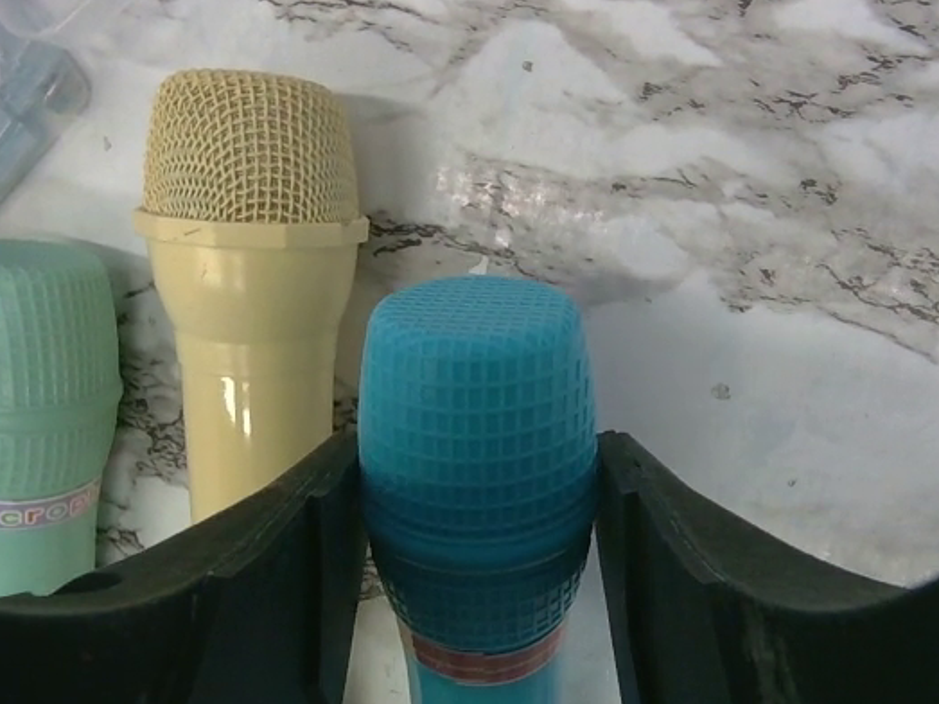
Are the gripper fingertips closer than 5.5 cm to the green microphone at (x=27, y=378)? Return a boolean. False
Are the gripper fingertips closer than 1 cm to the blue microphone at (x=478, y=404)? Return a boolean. False
